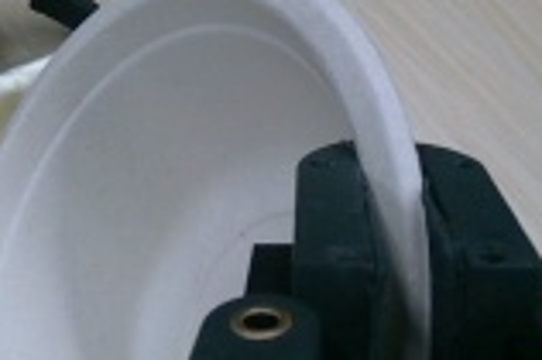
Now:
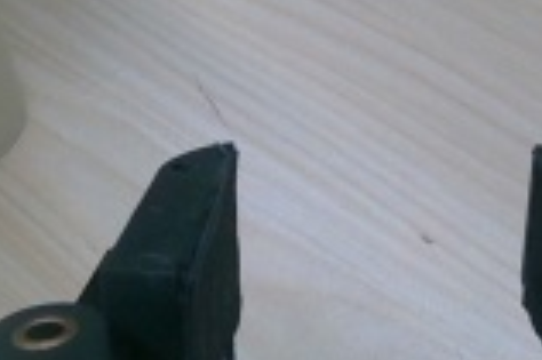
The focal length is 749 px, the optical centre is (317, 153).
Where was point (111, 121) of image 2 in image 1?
out of view
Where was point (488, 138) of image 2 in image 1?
out of view
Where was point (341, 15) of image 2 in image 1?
out of view
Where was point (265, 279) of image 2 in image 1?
out of view
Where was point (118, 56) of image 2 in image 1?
out of view
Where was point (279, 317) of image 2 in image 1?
out of view
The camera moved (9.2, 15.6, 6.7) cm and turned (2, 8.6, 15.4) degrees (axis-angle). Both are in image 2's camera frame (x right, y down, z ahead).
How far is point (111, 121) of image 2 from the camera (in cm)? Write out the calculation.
In image 1: out of view, so can't triangulate
Estimated depth ≈ 25.5 cm
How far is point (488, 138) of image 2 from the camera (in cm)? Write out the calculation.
In image 1: out of view, so can't triangulate
Estimated depth ≈ 26.2 cm
